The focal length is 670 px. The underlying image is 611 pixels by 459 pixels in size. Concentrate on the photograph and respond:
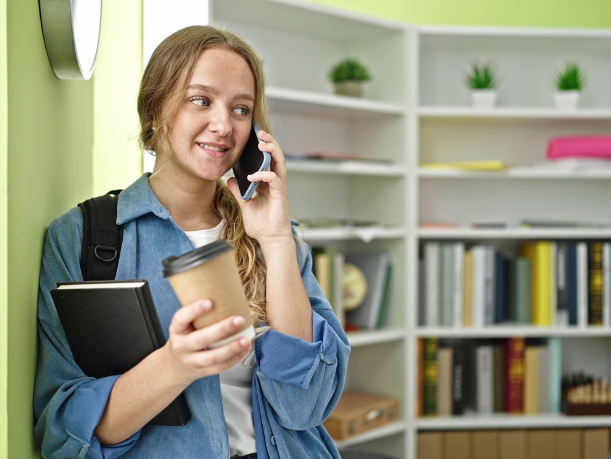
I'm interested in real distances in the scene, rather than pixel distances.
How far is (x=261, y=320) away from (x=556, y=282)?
221cm

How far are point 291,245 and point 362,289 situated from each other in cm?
175

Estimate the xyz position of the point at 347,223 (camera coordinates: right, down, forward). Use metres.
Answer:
(0.17, -0.02, 2.76)

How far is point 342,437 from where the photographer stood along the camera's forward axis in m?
2.62

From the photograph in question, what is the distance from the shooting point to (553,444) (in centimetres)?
299

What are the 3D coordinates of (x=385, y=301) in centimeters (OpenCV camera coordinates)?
(35, 32, 299)

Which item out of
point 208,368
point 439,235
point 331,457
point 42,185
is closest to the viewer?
point 208,368

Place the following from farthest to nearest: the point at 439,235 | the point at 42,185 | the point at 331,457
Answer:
the point at 439,235
the point at 331,457
the point at 42,185

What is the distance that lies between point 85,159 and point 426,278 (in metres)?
1.81

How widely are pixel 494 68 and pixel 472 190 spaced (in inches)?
23.4

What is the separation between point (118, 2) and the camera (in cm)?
173

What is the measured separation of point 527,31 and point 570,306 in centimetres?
122

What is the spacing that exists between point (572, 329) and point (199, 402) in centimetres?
233

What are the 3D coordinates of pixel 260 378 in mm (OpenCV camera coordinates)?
(-77, 255, 1150)

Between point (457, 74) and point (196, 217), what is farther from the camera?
point (457, 74)

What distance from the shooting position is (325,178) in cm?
309

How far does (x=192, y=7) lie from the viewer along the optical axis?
78.2 inches

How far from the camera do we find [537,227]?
3053mm

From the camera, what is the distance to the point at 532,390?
305cm

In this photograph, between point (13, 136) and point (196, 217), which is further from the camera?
point (196, 217)

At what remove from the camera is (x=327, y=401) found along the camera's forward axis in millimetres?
1191

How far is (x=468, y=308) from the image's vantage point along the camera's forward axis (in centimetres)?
301

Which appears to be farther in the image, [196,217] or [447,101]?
[447,101]
